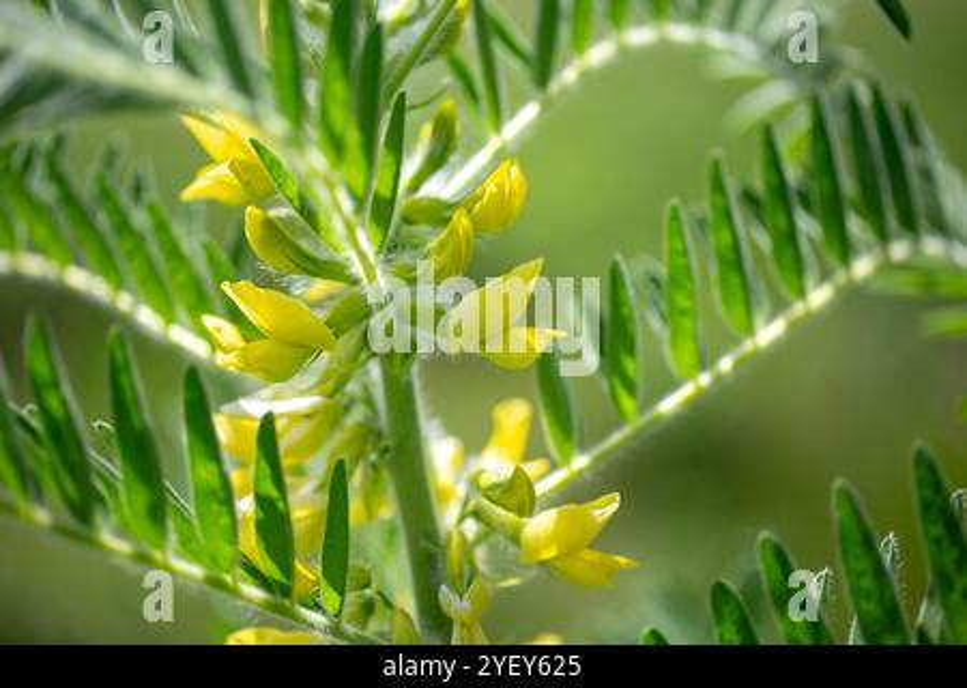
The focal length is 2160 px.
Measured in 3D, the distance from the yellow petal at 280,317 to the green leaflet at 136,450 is 0.026 m.
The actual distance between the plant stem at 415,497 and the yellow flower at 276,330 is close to 0.036 m.
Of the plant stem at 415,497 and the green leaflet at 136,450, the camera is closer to the green leaflet.
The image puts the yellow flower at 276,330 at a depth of 0.255 m.
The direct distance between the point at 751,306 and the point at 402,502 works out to 0.055 m.
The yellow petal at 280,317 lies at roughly 0.254 m from the camera.
